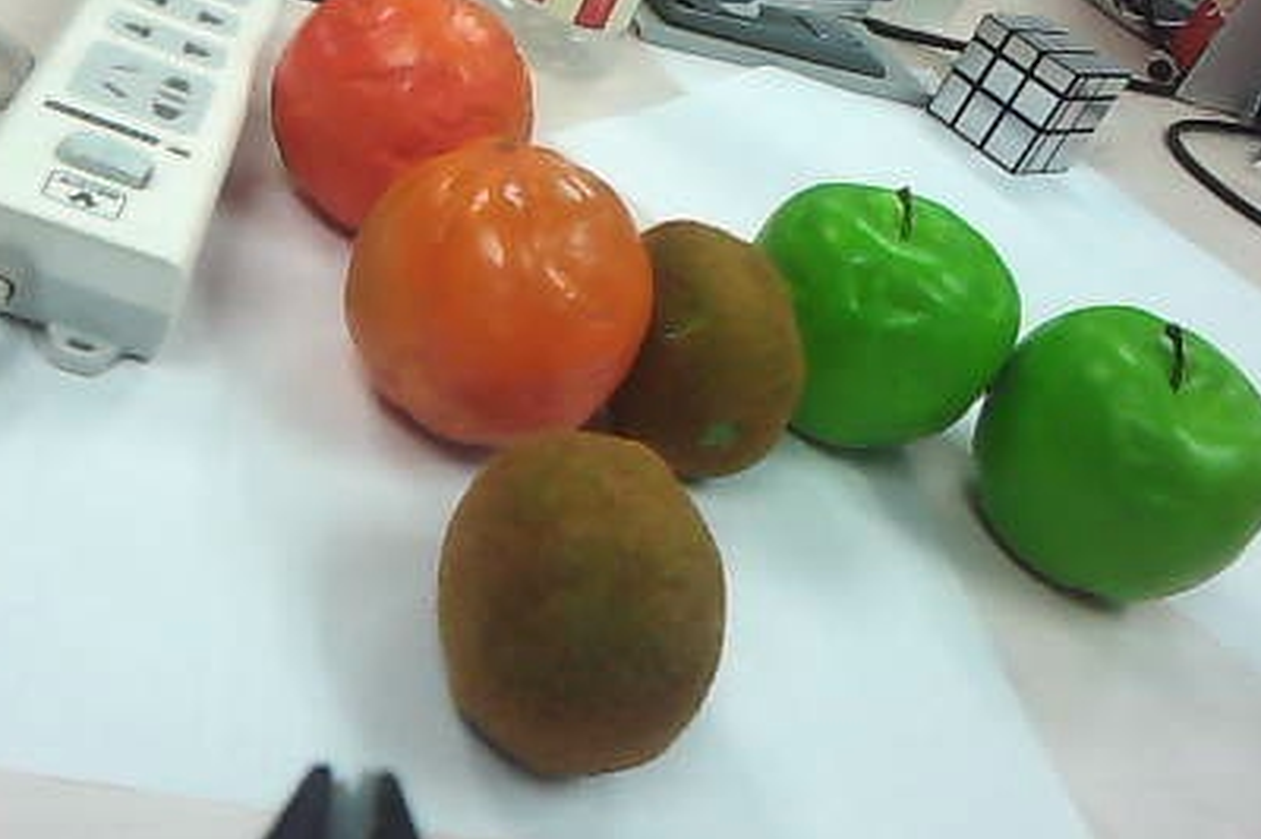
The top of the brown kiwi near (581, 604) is 6 centimetres above the table.
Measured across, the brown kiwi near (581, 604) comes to 6 centimetres.
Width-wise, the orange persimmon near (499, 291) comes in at 7 centimetres.
